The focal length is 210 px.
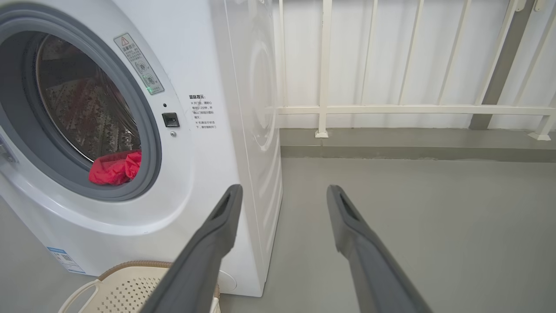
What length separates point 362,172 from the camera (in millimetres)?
1069

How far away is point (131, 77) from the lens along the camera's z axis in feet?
1.01

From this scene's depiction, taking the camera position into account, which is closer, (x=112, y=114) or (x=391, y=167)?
(x=112, y=114)

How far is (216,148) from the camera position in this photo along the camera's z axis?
324mm

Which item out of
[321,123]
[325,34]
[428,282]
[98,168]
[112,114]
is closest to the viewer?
[98,168]

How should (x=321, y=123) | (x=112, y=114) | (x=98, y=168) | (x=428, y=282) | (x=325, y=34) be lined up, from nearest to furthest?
(x=98, y=168)
(x=428, y=282)
(x=112, y=114)
(x=325, y=34)
(x=321, y=123)

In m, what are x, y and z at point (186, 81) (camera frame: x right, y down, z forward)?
(-0.118, -0.121, 0.277)

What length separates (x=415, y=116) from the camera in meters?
1.31

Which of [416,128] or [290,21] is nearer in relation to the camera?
[290,21]

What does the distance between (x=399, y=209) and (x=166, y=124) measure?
2.767 feet

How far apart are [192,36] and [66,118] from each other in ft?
1.92

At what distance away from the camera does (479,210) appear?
783 mm

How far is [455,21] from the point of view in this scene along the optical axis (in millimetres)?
989

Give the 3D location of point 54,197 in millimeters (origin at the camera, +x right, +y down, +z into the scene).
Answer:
(-511, 54, 469)

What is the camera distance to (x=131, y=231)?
473mm

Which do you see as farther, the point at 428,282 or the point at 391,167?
the point at 391,167

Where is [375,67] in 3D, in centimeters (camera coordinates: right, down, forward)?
(54.5, -59.3, 116.8)

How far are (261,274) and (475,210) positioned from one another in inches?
33.20

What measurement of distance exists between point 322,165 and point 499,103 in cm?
110.8

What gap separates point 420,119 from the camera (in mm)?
1313

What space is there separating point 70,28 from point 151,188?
27.2cm

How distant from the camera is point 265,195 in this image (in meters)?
0.55

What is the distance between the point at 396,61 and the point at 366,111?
11.84 inches
